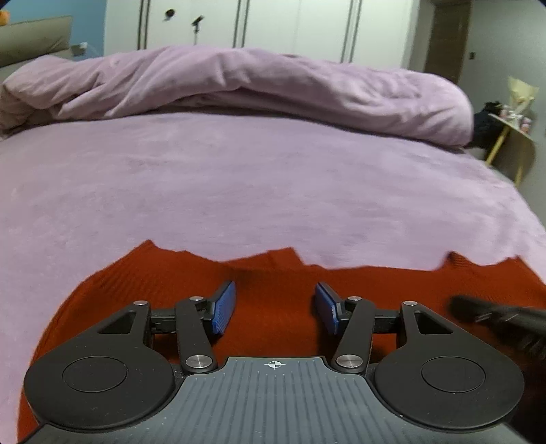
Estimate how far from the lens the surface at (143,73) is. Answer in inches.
20 in from the camera.
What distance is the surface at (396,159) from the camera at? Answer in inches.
17 in from the camera.
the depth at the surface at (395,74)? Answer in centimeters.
I'd say 67 cm.
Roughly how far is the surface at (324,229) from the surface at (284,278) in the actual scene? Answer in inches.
It comes to 4 in.
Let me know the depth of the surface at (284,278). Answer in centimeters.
The depth is 16 cm.
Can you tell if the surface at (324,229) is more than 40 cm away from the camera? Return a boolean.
False
